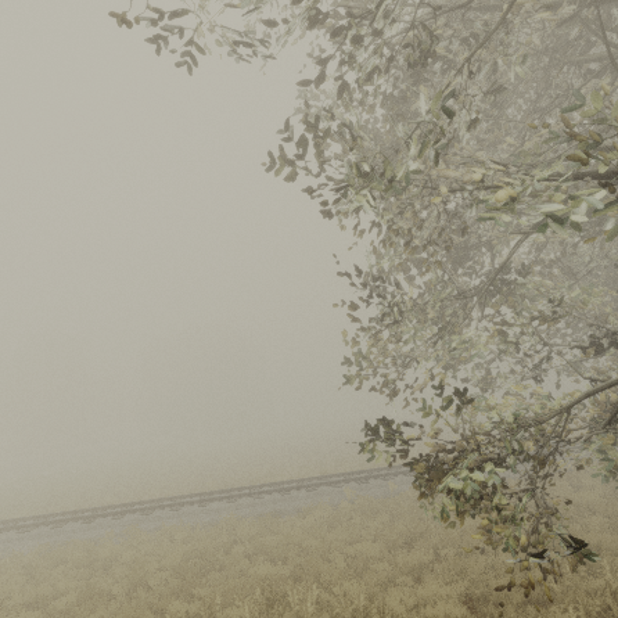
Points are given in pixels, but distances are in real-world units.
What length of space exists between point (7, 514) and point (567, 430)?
2463 cm

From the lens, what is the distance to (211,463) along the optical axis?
3170 cm

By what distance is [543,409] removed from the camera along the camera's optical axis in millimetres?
7458

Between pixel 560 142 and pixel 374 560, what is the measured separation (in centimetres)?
950

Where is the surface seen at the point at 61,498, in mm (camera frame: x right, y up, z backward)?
(-14166, -10845, -23028)

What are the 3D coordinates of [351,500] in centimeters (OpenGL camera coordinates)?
(152, -722, -1596)

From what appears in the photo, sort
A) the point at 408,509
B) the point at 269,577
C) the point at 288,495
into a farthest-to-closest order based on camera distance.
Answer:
1. the point at 288,495
2. the point at 408,509
3. the point at 269,577

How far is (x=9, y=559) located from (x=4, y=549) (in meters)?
1.06

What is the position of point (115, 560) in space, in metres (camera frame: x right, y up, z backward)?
(-5.78, -7.53, -11.95)

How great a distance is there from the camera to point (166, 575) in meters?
10.0

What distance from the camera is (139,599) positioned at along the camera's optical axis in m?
8.31

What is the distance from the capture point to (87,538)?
45.1 feet

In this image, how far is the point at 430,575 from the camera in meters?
8.84

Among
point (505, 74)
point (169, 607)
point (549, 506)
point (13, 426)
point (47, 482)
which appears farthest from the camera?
point (13, 426)

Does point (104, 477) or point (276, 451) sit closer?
point (104, 477)

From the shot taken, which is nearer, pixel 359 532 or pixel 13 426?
pixel 359 532

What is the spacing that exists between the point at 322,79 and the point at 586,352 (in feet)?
19.7

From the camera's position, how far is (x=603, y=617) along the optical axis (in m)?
6.90

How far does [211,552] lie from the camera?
10.8 m

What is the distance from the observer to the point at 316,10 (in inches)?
231

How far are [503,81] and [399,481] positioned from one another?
1376 centimetres

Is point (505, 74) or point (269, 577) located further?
point (505, 74)
